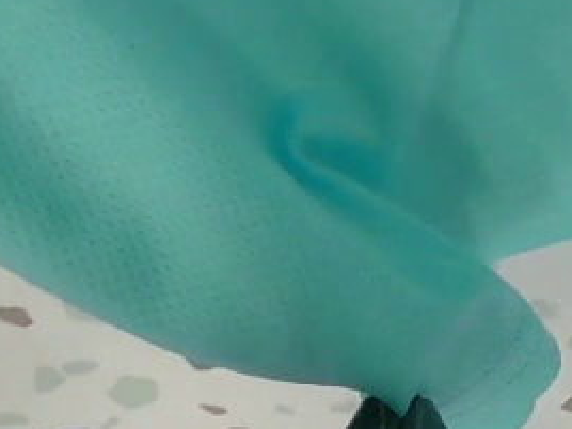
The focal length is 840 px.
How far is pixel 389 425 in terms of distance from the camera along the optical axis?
0.399ft

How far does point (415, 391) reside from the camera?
0.14m

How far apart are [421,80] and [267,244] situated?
0.197 feet

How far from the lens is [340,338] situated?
0.441 ft

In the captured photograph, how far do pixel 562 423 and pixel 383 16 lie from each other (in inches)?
6.78

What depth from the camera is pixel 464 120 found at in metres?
0.18

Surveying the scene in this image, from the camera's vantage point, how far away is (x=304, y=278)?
0.439ft

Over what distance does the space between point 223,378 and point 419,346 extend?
13.7 centimetres

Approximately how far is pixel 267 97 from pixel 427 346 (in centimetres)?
5.9

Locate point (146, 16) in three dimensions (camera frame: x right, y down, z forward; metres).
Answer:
(-0.023, -0.032, 0.148)

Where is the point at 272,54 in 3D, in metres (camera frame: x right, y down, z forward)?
(-0.002, -0.030, 0.166)

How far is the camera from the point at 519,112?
0.18 m

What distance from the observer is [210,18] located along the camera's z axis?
159mm

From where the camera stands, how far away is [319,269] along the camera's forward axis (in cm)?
13.3

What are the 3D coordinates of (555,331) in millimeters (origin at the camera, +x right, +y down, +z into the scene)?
(79, 34, 236)

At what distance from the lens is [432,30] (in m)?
0.17
